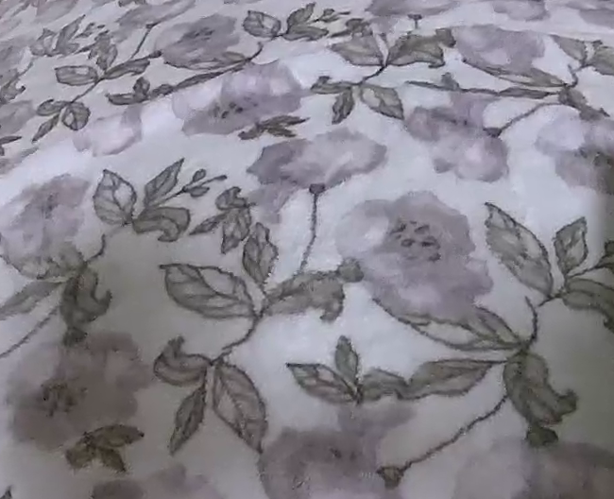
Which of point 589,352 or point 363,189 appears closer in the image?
point 589,352

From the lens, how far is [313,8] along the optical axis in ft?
1.39

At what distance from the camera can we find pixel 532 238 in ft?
0.86

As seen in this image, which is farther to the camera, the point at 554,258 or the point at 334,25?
the point at 334,25

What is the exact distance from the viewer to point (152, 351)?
25.2cm

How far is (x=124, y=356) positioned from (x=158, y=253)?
5.8 centimetres

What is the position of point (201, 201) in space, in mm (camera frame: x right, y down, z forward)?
(-56, -26, 305)

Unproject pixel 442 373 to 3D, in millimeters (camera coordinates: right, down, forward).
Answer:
(55, 49, 225)

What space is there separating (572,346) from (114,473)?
200 mm

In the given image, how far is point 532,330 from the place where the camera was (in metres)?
0.23

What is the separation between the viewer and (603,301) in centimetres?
23.6

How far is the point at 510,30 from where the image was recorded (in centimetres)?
35.1

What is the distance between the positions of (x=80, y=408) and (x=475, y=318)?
0.585ft

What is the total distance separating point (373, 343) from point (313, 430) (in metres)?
0.04

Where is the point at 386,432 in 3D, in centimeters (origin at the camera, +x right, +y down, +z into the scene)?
(3.1, 7.0, 21.3)

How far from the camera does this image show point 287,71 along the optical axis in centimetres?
35.3

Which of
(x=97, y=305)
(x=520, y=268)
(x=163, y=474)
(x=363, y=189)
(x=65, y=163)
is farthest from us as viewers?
(x=65, y=163)

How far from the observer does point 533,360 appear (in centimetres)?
22.3

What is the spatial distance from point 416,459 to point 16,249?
0.816ft

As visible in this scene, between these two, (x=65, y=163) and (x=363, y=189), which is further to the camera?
(x=65, y=163)

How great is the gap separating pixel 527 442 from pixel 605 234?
0.388 feet

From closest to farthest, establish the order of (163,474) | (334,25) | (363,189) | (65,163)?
(163,474)
(363,189)
(65,163)
(334,25)

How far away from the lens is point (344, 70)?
35.7 centimetres
